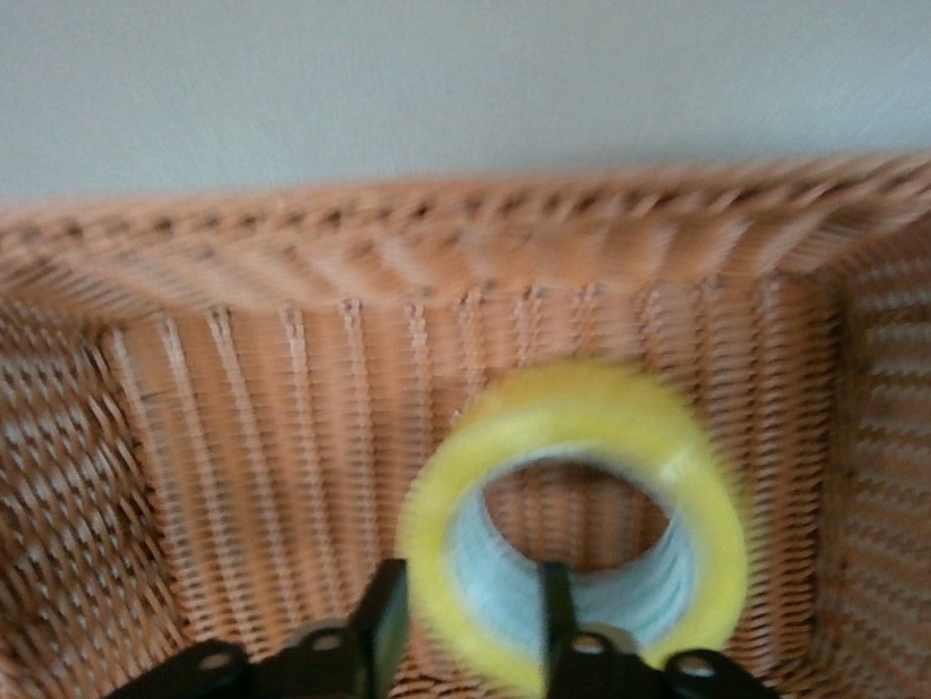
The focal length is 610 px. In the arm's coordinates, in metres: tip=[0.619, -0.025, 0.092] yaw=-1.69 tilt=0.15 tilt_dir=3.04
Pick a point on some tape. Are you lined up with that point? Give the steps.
Tape: at (609, 418)
Spot straight below the gripper: (484, 493)
Offset right in the picture ≈ 0.042 m
Offset up in the picture ≈ 0.044 m
Picture right, in the arm's axes = (cos(yaw), sin(yaw)) = (cos(-1.69), sin(-1.69)) = (-0.119, -0.993)
Picture up, in the arm's axes = (-sin(yaw), cos(yaw)) = (0.993, -0.119)
Move = offset right × picture right + offset up × picture up = 0.042 × (-0.119, -0.993) + 0.044 × (0.993, -0.119) = (0.039, -0.047) m
Goal = tip + move = (0.619, -0.025) + (0.039, -0.047) = (0.658, -0.072) m
Distance to move = √(0.039² + (-0.047)²) = 0.061 m
Lined up (within 0.02 m)? 0.061 ≥ 0.02, so no
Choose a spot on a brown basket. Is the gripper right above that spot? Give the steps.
Brown basket: at (237, 372)
Spot straight below the gripper: (484, 493)
Offset right in the picture ≈ -0.094 m
Offset up in the picture ≈ 0.050 m
Picture right, in the arm's axes = (cos(yaw), sin(yaw)) = (cos(-1.69), sin(-1.69)) = (-0.119, -0.993)
Picture up, in the arm's axes = (-sin(yaw), cos(yaw)) = (0.993, -0.119)
Move = offset right × picture right + offset up × picture up = -0.094 × (-0.119, -0.993) + 0.050 × (0.993, -0.119) = (0.061, 0.087) m
Goal = tip + move = (0.619, -0.025) + (0.061, 0.087) = (0.680, 0.062) m
Distance to move = √(0.061² + 0.087²) = 0.106 m
Lined up (within 0.02 m)? 0.106 ≥ 0.02, so no
